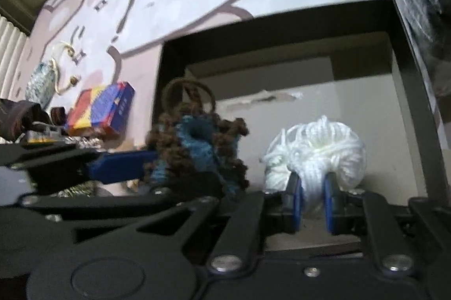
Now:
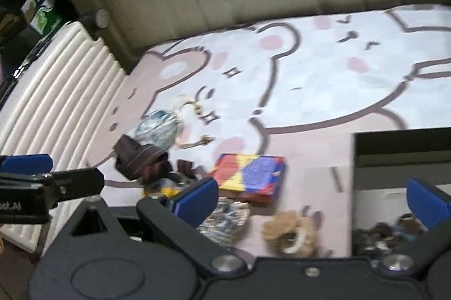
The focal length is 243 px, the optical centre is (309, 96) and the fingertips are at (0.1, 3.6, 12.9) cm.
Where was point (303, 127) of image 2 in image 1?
[151, 44]
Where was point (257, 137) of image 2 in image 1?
[113, 66]
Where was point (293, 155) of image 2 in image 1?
[139, 76]
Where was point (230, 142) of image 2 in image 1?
[93, 77]
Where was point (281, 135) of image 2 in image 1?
[132, 58]
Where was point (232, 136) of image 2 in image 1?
[94, 70]
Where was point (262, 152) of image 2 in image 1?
[115, 80]
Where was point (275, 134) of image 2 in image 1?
[128, 58]
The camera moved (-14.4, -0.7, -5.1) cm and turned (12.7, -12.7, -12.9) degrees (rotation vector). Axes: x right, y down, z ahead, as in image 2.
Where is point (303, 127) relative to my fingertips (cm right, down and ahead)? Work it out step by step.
Match in image 1: (151, 44)
Lens distortion: too large to triangulate
Estimated depth ≈ 35.7 cm
Right of the camera = (x - centre x) × depth / focal length = (303 - 309) × 35.7 / 243 = -0.9 cm
Down from the camera = (y - centre y) × depth / focal length = (127 - 96) × 35.7 / 243 = 4.6 cm
From the fingertips = (right, down, depth) - fingertips = (-0.9, 4.6, 35.7) - (0.1, 3.6, 12.9) = (-1.0, 1.0, 22.8) cm
If I closed now, would that point be between the fingertips? no
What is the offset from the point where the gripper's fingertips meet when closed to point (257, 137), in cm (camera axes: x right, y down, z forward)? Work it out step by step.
Match in image 1: (113, 66)
Lens distortion: too large to triangulate
Estimated depth ≈ 35.5 cm
Right of the camera ≈ -7.7 cm
Down from the camera ≈ 6.1 cm
From the fingertips = (right, down, depth) - fingertips = (-7.7, 6.1, 35.5) - (0.1, 3.6, 12.9) = (-7.8, 2.5, 22.6) cm
If I closed now, would that point be between the fingertips? no
